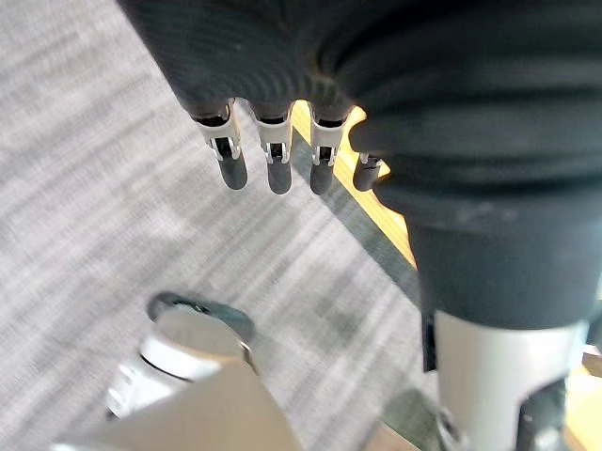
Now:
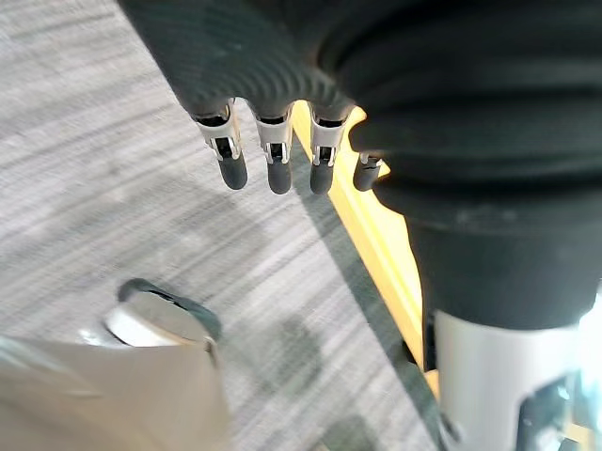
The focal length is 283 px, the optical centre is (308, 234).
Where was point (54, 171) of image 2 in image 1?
[59, 204]
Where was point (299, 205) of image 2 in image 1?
[307, 186]
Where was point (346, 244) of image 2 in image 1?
[362, 216]
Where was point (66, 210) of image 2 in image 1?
[80, 240]
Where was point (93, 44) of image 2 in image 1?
[66, 70]
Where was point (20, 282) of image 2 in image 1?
[53, 317]
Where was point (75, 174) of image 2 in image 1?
[80, 203]
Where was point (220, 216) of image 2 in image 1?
[229, 214]
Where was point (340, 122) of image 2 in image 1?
on the gripper
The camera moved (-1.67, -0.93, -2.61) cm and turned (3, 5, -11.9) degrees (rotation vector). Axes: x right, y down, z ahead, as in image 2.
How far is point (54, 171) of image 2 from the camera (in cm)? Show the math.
Match in image 1: (59, 204)
Lens distortion: small
Corrected for the turn = (59, 204) rotated by (-3, -5, 11.9) degrees = (26, 160)
Parallax in x = 26 - 54 = -28 px
Pixels from centre = 26 - 308 = -282 px
Depth = (focal length * move right - pixels from centre * move ahead) / parallax = (283 * (-1.67) - (-282) * (-2.61)) / (-28) = (-472.61 - 736.02) / (-28) = -1208.63 / (-28) = 43.2 cm
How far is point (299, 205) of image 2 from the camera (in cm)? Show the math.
Match in image 1: (307, 186)
Lens distortion: small
Corrected for the turn = (307, 186) rotated by (-3, -5, 11.9) degrees = (291, 199)
Parallax in x = 291 - 299 = -8 px, too small to triangulate
Depth by eye: about 60.7 cm
